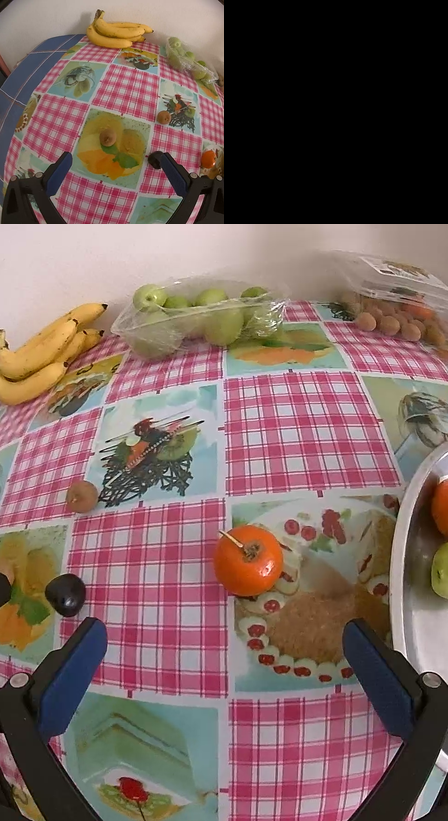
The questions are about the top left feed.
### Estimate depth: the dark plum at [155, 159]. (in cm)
Maybe 13.2 cm.

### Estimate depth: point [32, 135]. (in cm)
Maybe 16.7 cm.

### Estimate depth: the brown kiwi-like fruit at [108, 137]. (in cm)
Maybe 14.6 cm.

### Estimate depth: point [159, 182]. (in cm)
Maybe 13.1 cm.

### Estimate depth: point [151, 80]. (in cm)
Maybe 22.3 cm.

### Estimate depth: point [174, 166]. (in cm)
Maybe 7.1 cm.

